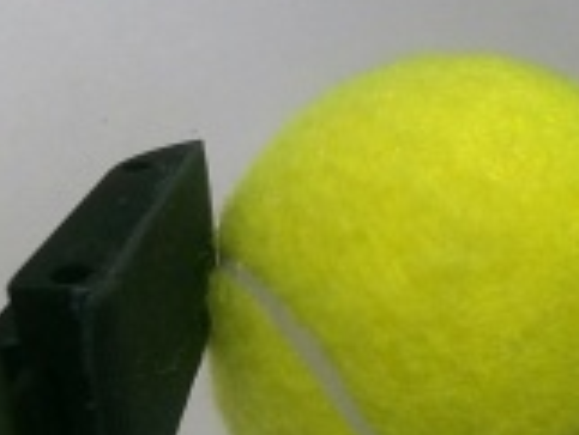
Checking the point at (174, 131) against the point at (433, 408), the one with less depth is the point at (433, 408).
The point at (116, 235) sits 8.4 centimetres from the camera.
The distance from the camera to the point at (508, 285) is 6.6 centimetres.
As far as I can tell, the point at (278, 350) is 7.4 centimetres from the camera.
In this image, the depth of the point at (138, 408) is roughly 8.1 centimetres.
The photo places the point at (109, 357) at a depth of 7.6 centimetres.
